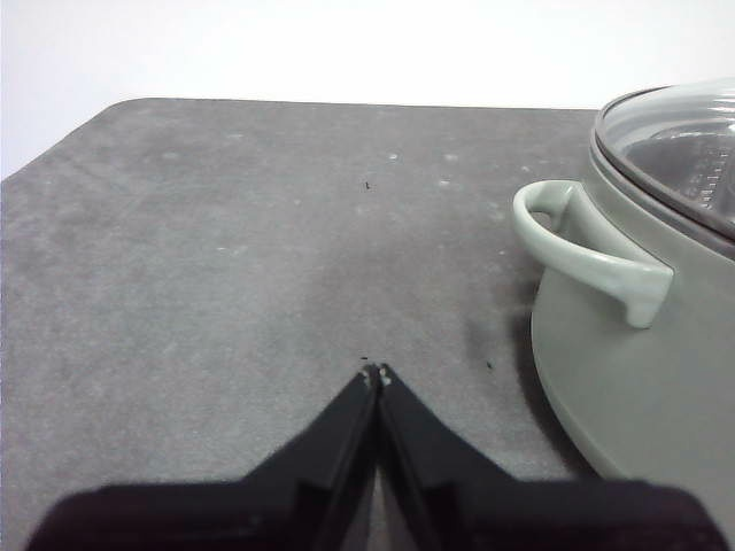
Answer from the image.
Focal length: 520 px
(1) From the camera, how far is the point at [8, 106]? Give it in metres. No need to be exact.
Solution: It's roughly 0.73 metres from the lens.
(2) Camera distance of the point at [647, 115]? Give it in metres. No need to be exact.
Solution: 0.27 metres from the camera.
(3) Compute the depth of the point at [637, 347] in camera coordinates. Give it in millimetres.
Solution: Somewhere near 190 millimetres.
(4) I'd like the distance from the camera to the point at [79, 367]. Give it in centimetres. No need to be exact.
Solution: Roughly 29 centimetres.
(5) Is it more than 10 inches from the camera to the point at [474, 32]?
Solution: Yes
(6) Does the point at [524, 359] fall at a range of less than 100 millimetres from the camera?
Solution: No
